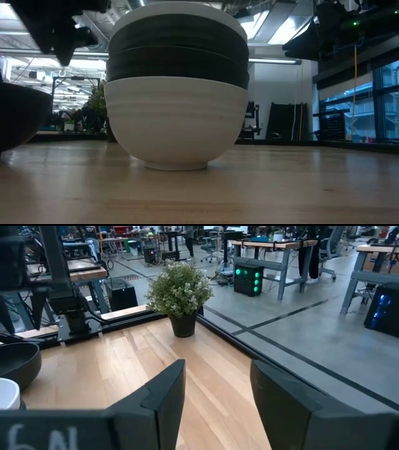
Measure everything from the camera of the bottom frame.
**Question:** My fingers vs the plant at pixel (181, 295): how far apart, left to right?
**Answer:** left 2.2 in

**Question:** How far ahead along the tool axis is the plant at pixel (181, 295) from the TCP?
**Answer:** 17.1 in

